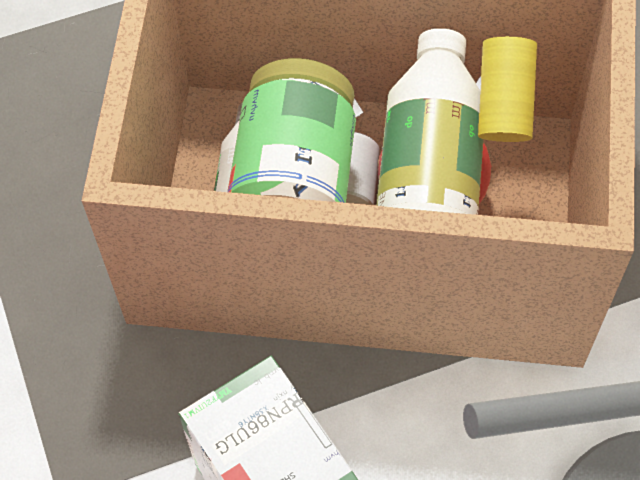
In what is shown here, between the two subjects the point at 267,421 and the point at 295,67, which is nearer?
the point at 267,421

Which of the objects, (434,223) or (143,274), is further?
(143,274)

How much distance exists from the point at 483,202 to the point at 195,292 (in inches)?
8.57

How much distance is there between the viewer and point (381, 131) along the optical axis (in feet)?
3.12

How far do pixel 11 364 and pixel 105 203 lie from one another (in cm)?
19.4

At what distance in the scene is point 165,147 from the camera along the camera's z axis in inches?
35.37

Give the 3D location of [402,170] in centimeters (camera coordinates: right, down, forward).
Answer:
(4.9, -4.1, 79.2)

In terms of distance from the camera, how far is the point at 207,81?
3.152ft

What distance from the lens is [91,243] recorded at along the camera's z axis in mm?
917

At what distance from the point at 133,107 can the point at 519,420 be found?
357mm

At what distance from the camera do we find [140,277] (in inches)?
32.31

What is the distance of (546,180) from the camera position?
93.0cm

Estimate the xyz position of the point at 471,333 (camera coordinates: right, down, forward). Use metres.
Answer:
(0.095, 0.058, 0.841)

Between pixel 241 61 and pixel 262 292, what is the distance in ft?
0.63

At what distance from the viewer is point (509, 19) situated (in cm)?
85.7

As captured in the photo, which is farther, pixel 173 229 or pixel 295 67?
pixel 295 67

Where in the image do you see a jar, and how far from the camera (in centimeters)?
(295, 133), 78.7 centimeters

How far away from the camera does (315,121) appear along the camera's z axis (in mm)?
794
